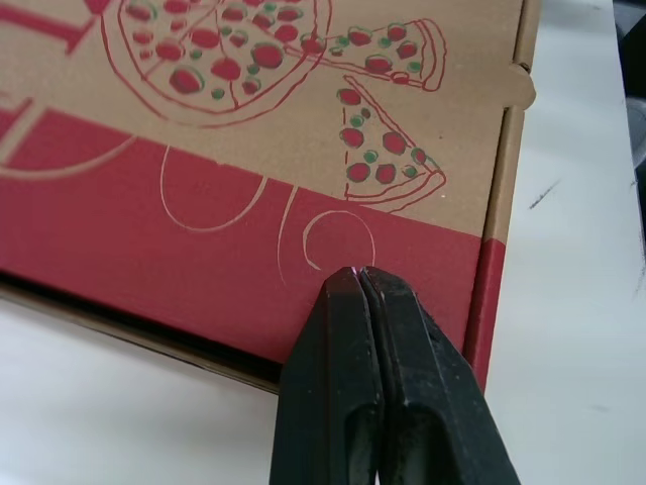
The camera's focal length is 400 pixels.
Which is closest to the camera between the surface at (354, 327) and the surface at (70, 95)? Reply in plain English.
Answer: The surface at (354, 327) is nearer.
Is it the surface at (473, 347) or the surface at (445, 343) that's closer to the camera? Reply in plain English.
Answer: The surface at (445, 343) is nearer the lens.
Please compare the surface at (438, 192) and the surface at (389, 441) and say which is nearer to the camera. Reply in plain English.
Answer: The surface at (389, 441), by the look of it.
Report the depth value at the surface at (97, 197). Reply in plain English.
Answer: The camera is 0.105 m from the surface at (97, 197).
How far is the surface at (438, 192) from the surface at (445, 343)? Reply in plain English.
Answer: Estimated: 0.053 m.
Can you estimate how far the surface at (473, 347) is from the surface at (389, 441)? Reply in plain English.
Answer: It's about 0.044 m.
Please compute the straight-line distance between the surface at (354, 327) and the surface at (70, 95). Reply in plain English.
Answer: ~0.114 m
